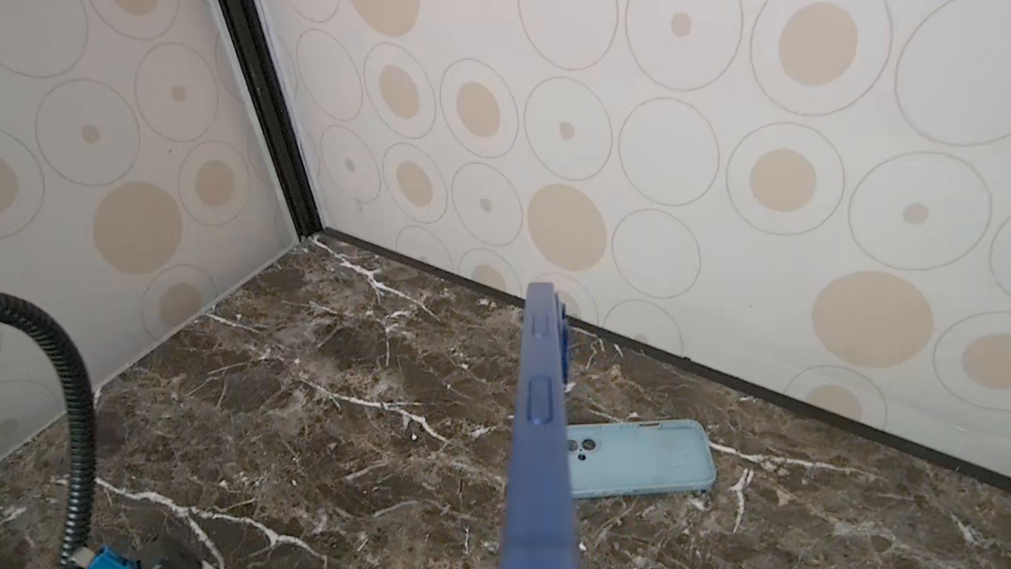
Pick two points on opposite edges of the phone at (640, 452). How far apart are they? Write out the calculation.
Real size ≈ 7.2 cm
Opposite edges: (639, 422), (643, 493)
Size in the image = √((643 − 639)² + (493 − 422)²) = 71 px
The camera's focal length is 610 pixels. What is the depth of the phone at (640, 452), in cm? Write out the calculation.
Depth = focal length × real size ÷ size in the image = 610 × 7.2 ÷ 71 = 61.9 cm
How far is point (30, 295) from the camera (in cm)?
65.9
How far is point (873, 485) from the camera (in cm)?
57.1
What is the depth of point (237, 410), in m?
0.662
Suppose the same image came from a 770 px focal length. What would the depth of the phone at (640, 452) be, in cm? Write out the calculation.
Depth = focal length × real size ÷ size in the image = 770 × 7.2 ÷ 71 = 78.1 cm
